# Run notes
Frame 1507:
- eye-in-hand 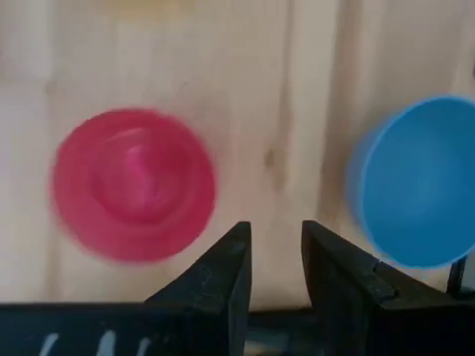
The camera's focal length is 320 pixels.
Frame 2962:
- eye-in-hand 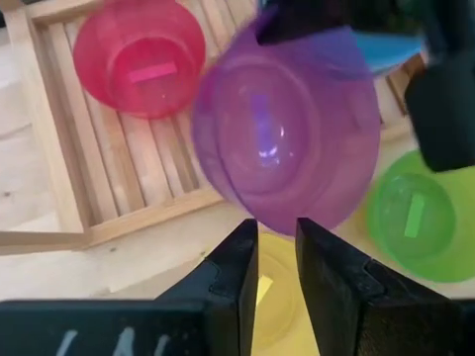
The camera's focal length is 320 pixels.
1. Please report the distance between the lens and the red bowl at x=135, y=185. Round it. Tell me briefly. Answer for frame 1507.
Looks like 28 centimeters.
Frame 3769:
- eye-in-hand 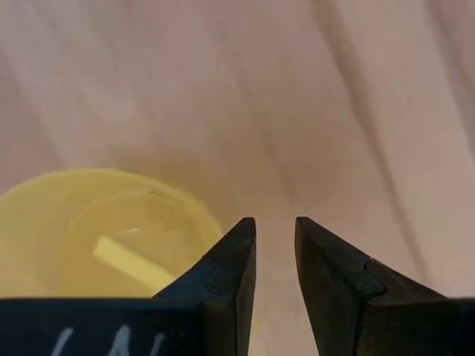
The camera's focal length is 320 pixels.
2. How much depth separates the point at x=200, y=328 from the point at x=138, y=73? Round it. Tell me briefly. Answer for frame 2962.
30 centimeters more distance.
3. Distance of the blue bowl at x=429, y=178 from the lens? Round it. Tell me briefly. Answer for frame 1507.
Approximately 34 centimeters.
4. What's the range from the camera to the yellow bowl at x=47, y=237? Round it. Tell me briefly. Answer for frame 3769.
16 centimeters or so.
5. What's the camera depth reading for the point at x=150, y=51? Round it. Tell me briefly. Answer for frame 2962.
Somewhere near 34 centimeters.
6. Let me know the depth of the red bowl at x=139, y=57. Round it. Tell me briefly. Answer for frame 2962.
That's 34 centimeters.
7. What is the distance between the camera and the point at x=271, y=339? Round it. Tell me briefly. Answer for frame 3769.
About 18 centimeters from the camera.
